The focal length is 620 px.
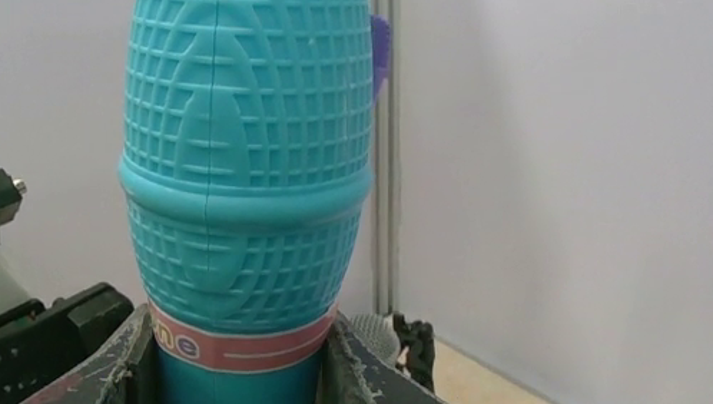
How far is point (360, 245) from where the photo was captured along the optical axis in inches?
39.25

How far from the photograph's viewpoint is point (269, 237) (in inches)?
3.87

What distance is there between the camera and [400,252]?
999 mm

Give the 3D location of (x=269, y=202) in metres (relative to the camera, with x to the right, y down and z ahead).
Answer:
(-0.014, 0.000, 0.095)

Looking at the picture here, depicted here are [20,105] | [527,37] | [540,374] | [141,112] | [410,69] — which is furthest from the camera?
[410,69]

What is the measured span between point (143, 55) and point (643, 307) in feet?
2.290

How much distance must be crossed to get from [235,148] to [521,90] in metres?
0.719

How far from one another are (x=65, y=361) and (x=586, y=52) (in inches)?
25.11

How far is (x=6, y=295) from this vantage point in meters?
0.194

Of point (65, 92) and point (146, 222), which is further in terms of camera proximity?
point (65, 92)

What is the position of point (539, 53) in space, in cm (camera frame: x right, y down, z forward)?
(20.1, -16.6, 74.3)

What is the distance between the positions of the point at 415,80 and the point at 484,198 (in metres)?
0.196

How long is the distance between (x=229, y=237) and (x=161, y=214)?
0.012 meters

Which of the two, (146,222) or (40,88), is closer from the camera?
(146,222)

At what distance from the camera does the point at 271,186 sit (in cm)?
9.5

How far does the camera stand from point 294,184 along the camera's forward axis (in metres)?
0.097

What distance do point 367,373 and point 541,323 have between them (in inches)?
29.33

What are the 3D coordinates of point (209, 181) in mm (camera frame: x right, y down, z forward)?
(-23, -3, 93)

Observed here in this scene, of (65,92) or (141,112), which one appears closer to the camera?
(141,112)

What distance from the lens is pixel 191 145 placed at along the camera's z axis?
0.301ft

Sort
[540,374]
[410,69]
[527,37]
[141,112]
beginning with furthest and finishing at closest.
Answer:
[410,69] → [540,374] → [527,37] → [141,112]

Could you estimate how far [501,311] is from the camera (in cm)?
85.0

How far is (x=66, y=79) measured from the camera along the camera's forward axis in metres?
0.679
